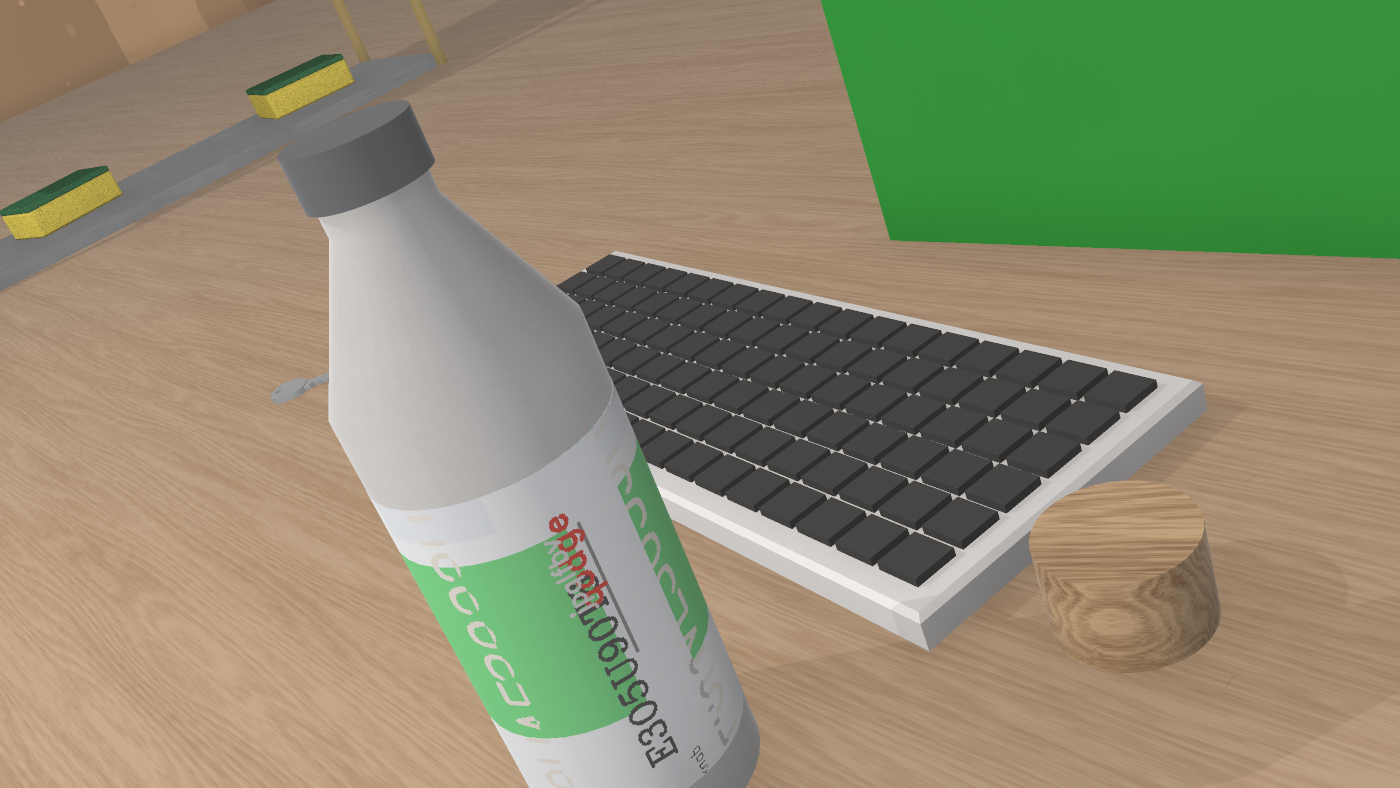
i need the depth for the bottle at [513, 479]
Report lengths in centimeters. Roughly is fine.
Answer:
28
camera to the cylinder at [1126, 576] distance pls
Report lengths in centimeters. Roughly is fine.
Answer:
32
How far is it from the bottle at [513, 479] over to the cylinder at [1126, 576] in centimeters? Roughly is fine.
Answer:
15
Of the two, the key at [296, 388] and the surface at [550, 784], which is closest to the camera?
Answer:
surface at [550, 784]
